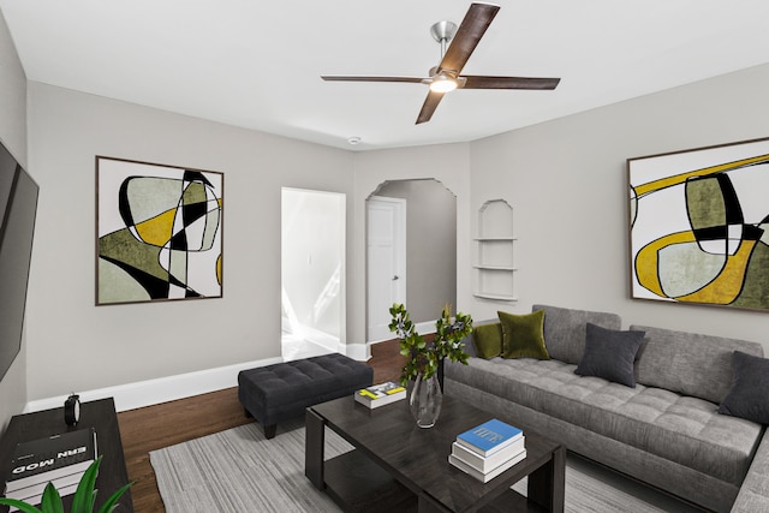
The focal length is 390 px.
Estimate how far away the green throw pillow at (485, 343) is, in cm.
331.6
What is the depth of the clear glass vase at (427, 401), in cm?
204.5
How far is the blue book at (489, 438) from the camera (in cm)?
173.4
